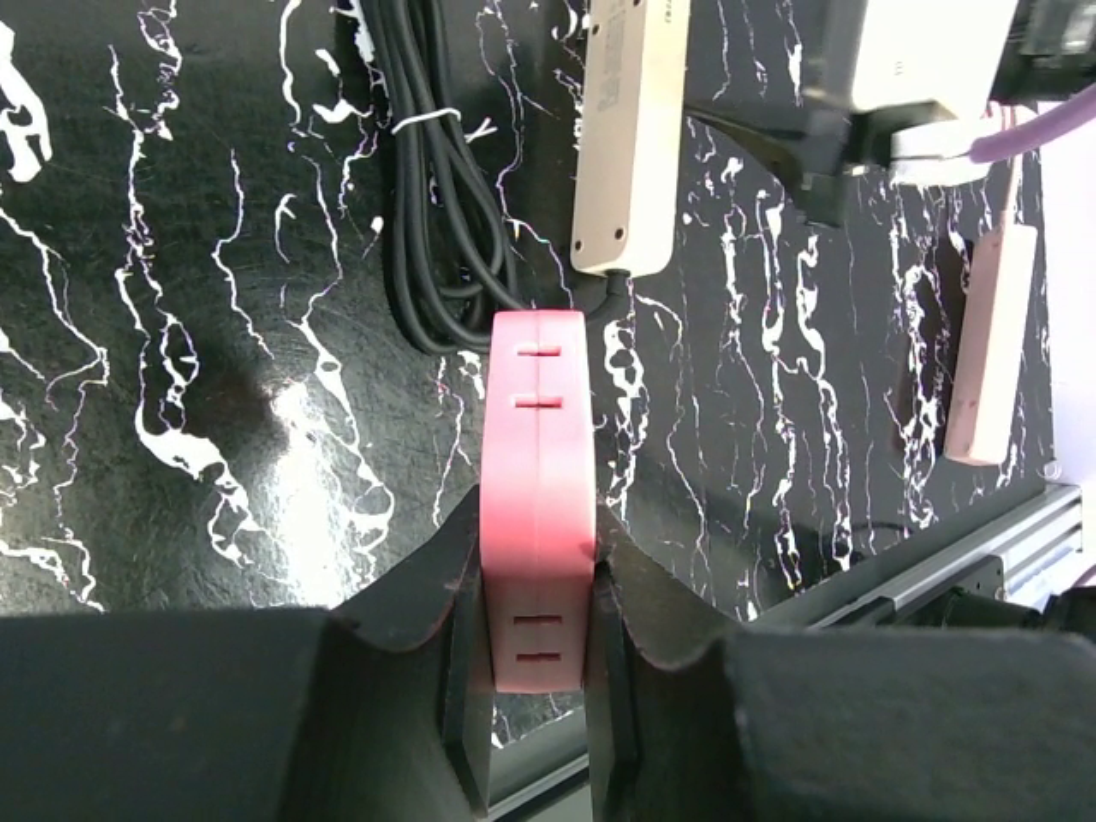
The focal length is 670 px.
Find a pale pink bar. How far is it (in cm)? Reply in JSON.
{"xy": [992, 343], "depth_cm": 53.6}
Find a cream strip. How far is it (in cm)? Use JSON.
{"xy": [629, 139], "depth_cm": 31.5}
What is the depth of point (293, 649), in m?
0.033
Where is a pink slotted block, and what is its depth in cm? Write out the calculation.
Position in the image: (540, 430)
Edge pixels: (536, 310), (536, 692)
Size in the image = 692 - 310 = 382 px
Real size ≈ 6.8 cm
Distance = focal length * real size / size in the image = 670 * 6.8 / 382 = 11.9 cm
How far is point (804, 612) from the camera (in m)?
0.470
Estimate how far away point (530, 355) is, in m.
0.119
